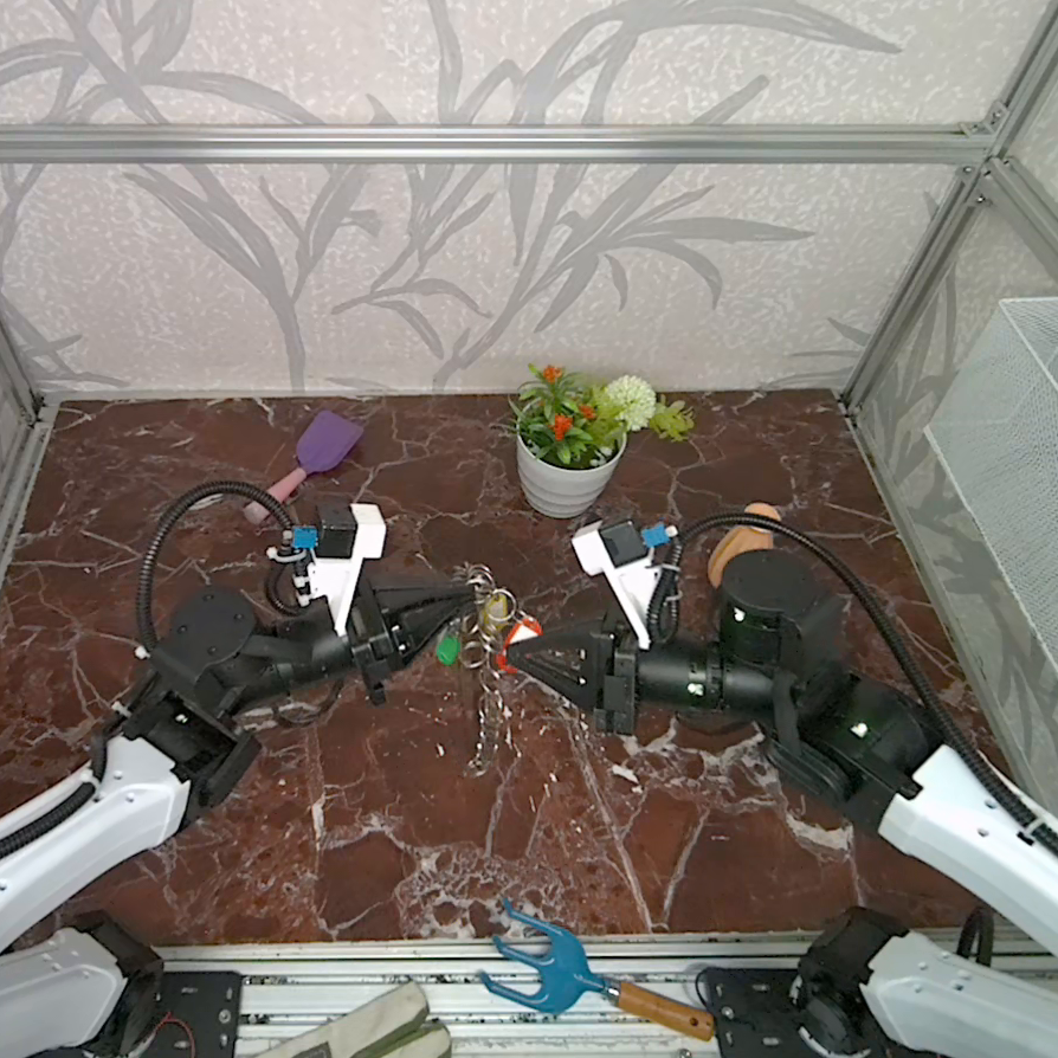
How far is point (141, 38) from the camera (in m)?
0.893
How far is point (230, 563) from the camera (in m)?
1.053
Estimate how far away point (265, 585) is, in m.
0.638
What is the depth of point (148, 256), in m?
1.090
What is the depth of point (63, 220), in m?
1.051
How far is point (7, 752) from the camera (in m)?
0.910
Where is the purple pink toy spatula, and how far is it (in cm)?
(327, 439), 117.5 cm
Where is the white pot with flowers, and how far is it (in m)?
(569, 439), 0.992 m
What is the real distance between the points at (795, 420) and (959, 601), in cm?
30.5
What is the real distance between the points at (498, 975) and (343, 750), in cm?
25.3
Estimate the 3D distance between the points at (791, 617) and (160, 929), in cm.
62.6
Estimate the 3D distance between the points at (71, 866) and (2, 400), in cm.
87.7
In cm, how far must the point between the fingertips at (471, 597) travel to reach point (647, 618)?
13.5
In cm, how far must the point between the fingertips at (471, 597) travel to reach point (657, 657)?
14.3
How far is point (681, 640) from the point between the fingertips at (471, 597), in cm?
15.6
